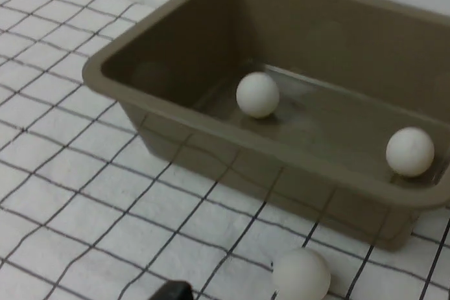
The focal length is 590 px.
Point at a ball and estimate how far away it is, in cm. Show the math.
Pixel: (409, 153)
Edge pixels: (410, 127), (410, 176)
Span in the image = 176 - 127 = 49 px
Real span: about 4.1 cm
Depth = focal length * real span / span in the image = 590 * 4.1 / 49 = 49.4 cm
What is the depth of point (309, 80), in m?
0.602
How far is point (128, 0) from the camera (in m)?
0.725
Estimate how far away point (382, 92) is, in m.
0.572
